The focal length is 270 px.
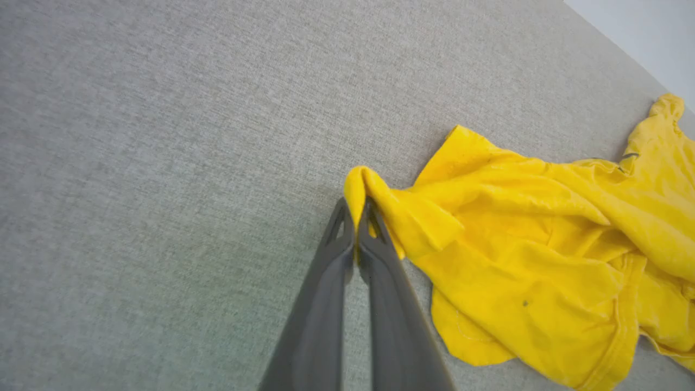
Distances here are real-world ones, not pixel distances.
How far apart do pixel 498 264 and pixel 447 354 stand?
0.175 ft

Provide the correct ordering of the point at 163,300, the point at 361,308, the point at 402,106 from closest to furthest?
the point at 163,300, the point at 361,308, the point at 402,106

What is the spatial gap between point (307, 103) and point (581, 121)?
0.709 ft

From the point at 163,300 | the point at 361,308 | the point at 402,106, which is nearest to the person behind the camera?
the point at 163,300

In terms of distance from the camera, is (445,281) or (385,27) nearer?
(445,281)

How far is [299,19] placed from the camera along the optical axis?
15.1cm

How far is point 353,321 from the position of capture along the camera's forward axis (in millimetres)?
127

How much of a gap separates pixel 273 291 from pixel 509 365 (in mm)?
133

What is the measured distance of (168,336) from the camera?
10.1 centimetres

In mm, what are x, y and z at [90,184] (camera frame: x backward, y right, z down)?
(-104, -104, 0)

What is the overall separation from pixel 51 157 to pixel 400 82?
0.169 m

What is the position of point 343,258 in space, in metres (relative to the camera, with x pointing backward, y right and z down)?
(-0.078, -0.001, 0.021)

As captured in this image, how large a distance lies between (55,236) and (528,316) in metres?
0.213

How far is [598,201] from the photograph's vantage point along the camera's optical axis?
0.526 feet

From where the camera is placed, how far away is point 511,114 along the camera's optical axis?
7.06 inches

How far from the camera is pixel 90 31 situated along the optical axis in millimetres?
116

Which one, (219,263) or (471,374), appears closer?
(219,263)

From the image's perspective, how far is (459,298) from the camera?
131 mm

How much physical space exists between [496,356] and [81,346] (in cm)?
18.4

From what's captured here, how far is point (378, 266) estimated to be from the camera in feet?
0.249

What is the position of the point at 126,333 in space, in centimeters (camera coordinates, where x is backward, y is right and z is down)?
(-9.7, -8.4, 5.7)

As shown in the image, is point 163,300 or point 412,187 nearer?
point 163,300

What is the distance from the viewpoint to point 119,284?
3.94 inches
